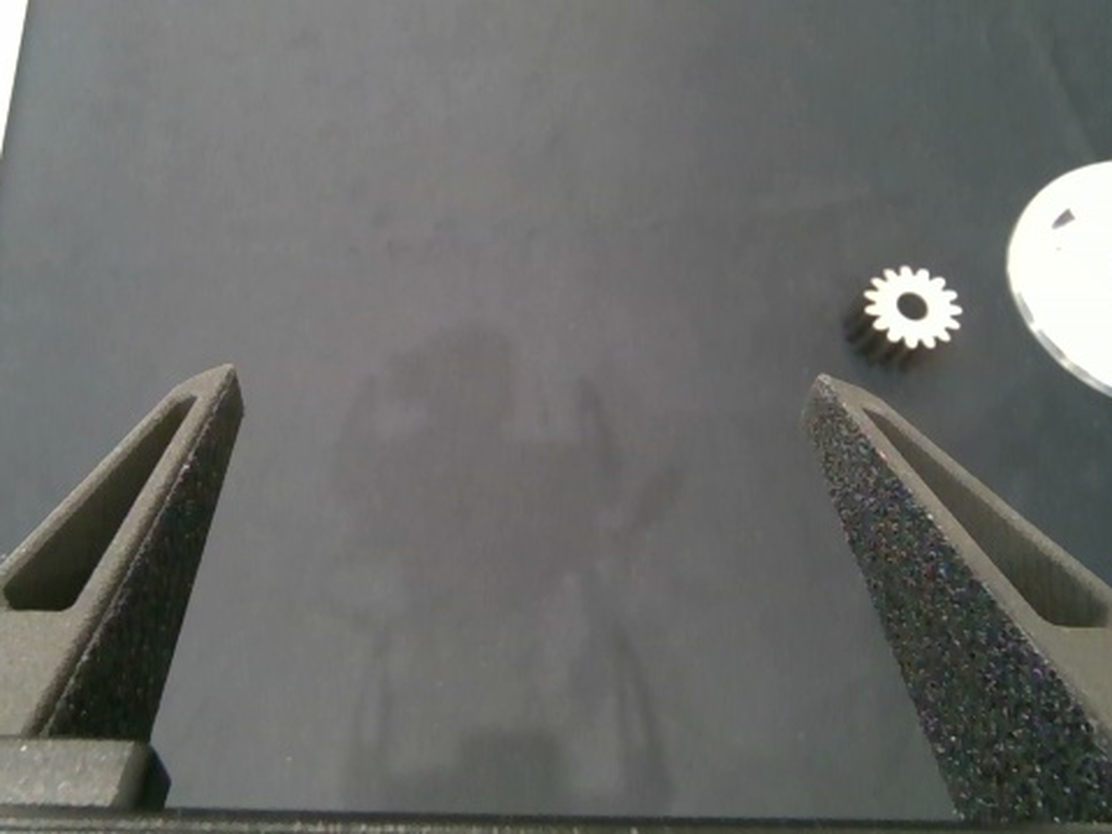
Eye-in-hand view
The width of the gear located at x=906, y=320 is 4cm.
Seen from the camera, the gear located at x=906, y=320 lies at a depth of 34cm.
